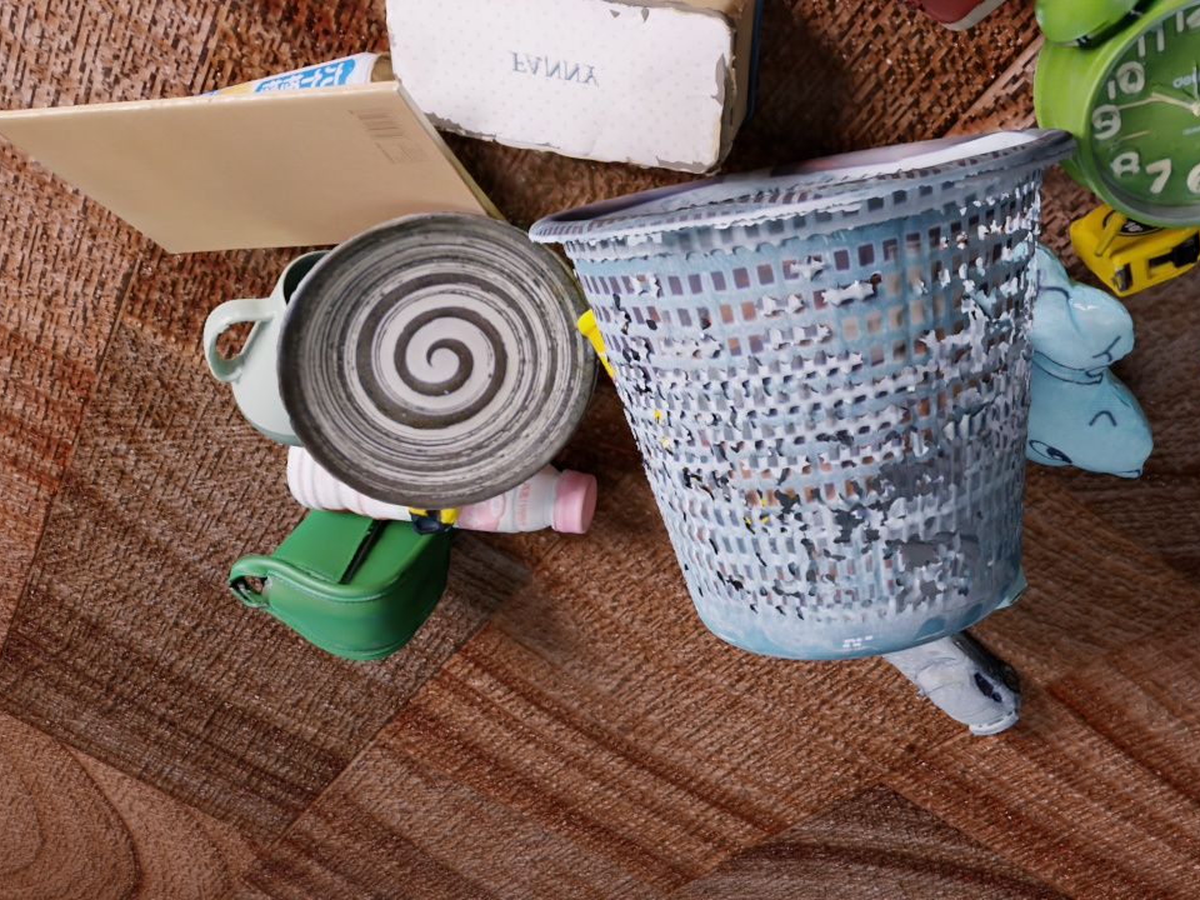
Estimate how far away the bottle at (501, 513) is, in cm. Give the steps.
Endpoints: (287, 484), (595, 503)
Actual size ≈ 20.5 cm
Size in the image = √((595 - 287)² + (503 - 484)²) = 309 px
Focal length ≈ 1150 px
Depth = focal length · actual size / size in the image = 1150 · 20.5 / 309 = 76.3 cm
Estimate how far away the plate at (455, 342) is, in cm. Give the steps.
Endpoints: (277, 358), (596, 358)
Actual size ≈ 18.1 cm
Size in the image = 596 - 277 = 319 px
Depth = focal length · actual size / size in the image = 1150 · 18.1 / 319 = 65.3 cm
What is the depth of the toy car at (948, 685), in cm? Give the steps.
Endpoints: (912, 647), (1013, 724)
Actual size ≈ 8.9 cm
Size in the image = √((1013 - 912)² + (724 - 647)²) = 127 px
Depth = focal length · actual size / size in the image = 1150 · 8.9 / 127 = 80.6 cm
